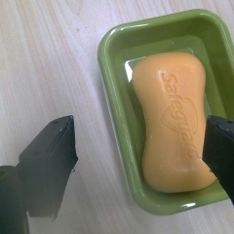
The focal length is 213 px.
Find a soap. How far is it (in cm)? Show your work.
Position in the image: (169, 117)
Edges: (166, 52), (180, 191)
Size in pixels = √((180 − 166)² + (191 − 52)²) = 140 px
Actual size ≈ 9.0 cm
Depth = focal length × actual size / size in pixels = 213 × 9.0 / 140 = 13.7 cm
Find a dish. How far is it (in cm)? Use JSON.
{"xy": [144, 33], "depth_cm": 15.3}
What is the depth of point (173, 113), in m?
0.131
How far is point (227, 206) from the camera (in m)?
0.164
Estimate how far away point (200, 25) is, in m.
0.157
